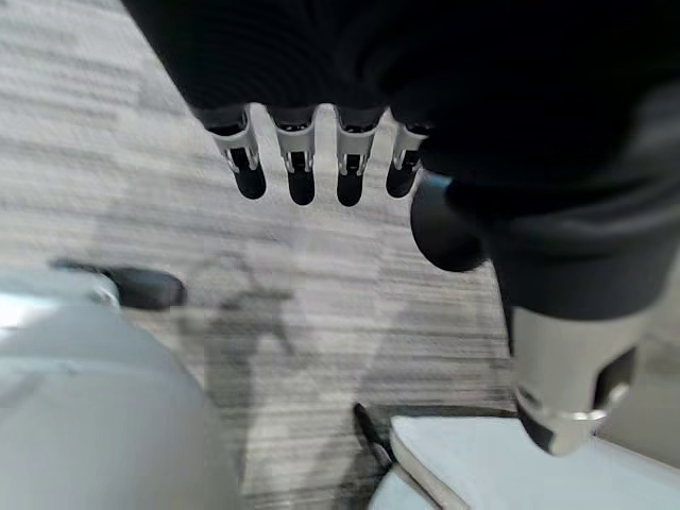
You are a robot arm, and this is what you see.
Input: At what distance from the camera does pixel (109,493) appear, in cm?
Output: Somewhere near 11.5 centimeters.
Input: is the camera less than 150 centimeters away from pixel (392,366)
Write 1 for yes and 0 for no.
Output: 1
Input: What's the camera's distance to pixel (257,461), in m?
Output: It's 0.621 meters away.
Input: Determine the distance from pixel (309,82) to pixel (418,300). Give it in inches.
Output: Roughly 26.5 inches.
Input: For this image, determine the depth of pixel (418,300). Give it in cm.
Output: Its depth is about 72.1 centimeters.
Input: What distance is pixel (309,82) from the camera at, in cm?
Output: 7.7 centimeters.
